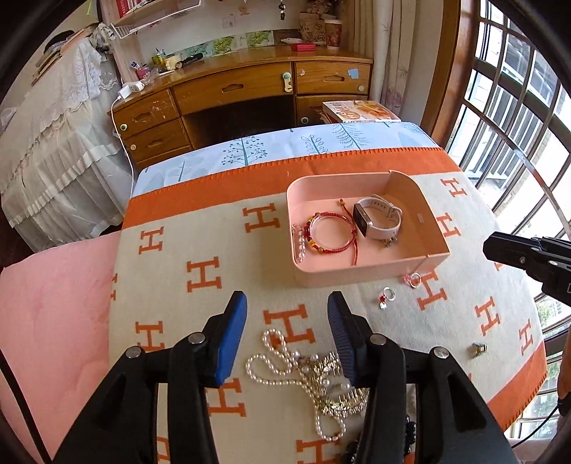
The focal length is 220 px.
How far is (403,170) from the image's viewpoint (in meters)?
0.327

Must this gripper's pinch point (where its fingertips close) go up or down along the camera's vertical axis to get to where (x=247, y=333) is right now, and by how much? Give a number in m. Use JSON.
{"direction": "down", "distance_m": 0.062}

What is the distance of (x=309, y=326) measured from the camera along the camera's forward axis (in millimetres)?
217

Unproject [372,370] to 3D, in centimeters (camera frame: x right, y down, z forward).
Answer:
(3.1, 4.6, 6.4)

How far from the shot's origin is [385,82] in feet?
2.282

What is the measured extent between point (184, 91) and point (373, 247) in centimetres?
89.8

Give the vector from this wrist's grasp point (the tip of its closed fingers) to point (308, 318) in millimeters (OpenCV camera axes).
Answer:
(26, 46, 91)

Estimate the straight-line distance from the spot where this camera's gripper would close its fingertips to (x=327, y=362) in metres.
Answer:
0.113

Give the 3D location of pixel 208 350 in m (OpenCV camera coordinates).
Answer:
(-0.029, 0.042, 0.074)

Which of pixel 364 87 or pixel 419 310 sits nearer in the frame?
pixel 419 310

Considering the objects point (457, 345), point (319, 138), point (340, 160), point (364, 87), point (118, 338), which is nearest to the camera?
point (457, 345)

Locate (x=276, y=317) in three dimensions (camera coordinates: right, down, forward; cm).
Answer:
(-0.8, 7.9, 22.5)

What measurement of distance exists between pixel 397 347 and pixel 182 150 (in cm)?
110.2

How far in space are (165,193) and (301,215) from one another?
0.797ft

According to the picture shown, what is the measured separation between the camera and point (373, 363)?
0.219 ft

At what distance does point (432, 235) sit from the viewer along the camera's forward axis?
222 millimetres

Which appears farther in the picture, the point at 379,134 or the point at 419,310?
the point at 379,134

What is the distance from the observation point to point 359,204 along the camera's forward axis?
10.33 inches

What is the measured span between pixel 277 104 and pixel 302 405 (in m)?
1.083

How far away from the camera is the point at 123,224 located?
1.029 feet

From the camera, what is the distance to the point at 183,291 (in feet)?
0.809

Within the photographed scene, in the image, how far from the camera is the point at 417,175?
32.1 cm

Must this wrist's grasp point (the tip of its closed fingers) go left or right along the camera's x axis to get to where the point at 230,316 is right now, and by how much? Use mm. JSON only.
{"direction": "left", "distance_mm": 25}

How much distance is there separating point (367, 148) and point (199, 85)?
728mm

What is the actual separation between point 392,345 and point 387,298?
0.560 feet

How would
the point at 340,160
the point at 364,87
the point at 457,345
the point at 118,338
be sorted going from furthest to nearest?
the point at 364,87, the point at 340,160, the point at 118,338, the point at 457,345

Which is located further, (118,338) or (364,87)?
(364,87)
